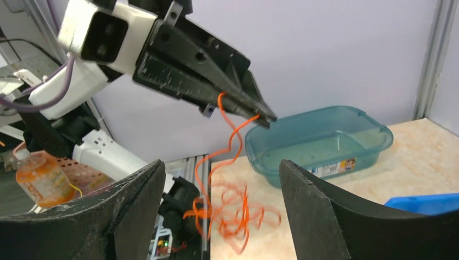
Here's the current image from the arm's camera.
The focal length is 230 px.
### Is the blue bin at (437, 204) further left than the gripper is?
No

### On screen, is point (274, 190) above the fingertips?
No

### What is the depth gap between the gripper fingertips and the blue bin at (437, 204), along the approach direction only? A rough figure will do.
7 centimetres

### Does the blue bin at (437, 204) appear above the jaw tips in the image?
No

